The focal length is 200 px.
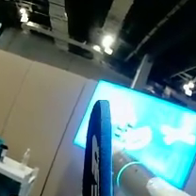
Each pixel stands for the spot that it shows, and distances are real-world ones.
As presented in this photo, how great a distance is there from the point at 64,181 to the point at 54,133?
57.8 cm

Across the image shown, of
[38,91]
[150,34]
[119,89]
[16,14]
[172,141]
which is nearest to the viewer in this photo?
[172,141]

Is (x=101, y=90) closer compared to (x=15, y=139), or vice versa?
(x=101, y=90)

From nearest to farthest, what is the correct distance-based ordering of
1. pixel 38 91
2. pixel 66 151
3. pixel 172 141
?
pixel 172 141
pixel 66 151
pixel 38 91

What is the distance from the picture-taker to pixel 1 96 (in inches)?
94.57

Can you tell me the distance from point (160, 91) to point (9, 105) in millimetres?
6686

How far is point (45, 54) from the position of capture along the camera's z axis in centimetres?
798.2

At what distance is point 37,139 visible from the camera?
227.3cm

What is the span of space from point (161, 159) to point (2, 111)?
1979 mm

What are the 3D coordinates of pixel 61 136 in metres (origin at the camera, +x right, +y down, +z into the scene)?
(-0.425, 0.436, 2.265)

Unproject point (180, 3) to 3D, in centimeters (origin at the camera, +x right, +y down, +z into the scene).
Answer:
(202.6, -252.7, 441.0)

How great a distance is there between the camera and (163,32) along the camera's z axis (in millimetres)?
5618

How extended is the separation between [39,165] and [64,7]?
18.251 ft

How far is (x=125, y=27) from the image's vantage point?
20.201ft

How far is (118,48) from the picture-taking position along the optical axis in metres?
7.217

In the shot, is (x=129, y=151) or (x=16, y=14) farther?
(x=16, y=14)

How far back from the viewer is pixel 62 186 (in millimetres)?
2133

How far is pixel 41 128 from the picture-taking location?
2.297m

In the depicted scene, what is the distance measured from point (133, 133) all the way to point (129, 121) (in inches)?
4.06

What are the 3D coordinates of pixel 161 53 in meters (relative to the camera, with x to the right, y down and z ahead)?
(2.130, -1.590, 6.485)

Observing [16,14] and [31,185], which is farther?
[16,14]

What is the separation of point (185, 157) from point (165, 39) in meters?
5.201

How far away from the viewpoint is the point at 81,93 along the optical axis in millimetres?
2356
